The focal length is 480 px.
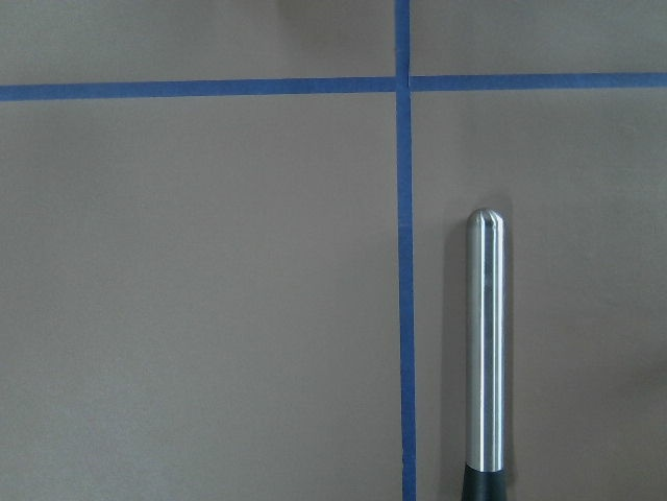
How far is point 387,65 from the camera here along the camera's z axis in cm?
31.9

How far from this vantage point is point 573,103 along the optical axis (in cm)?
32.6

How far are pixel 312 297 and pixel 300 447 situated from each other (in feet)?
0.348

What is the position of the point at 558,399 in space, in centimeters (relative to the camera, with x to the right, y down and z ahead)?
(15.9, 10.3, 34.3)

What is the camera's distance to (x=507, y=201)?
12.99 inches

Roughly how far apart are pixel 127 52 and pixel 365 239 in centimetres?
19.7

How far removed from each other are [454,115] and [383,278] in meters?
0.119

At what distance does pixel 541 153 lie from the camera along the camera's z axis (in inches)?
12.91

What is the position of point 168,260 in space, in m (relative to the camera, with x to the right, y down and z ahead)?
(-0.111, 0.005, 0.326)

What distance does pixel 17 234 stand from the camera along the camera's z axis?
1.054ft

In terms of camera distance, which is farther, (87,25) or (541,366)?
(541,366)

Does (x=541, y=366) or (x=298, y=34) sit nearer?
(x=298, y=34)

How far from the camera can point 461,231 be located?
0.330m

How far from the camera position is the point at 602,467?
34.9cm

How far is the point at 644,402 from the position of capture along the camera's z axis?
345 millimetres

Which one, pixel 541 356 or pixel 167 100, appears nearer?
pixel 167 100

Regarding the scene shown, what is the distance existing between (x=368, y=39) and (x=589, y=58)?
14.9 centimetres

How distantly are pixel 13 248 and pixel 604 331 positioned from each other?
0.409m

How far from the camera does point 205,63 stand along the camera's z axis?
0.316 metres

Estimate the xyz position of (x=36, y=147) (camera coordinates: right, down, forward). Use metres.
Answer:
(-0.195, -0.069, 0.317)

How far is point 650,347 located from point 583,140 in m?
0.154
